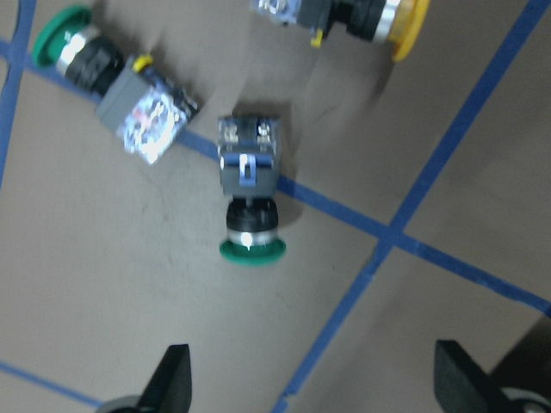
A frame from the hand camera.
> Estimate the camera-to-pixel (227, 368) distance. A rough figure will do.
12 in
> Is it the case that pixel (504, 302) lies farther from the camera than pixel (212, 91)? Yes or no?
yes
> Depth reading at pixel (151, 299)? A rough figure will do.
11 in
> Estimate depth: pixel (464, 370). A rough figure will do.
5 in
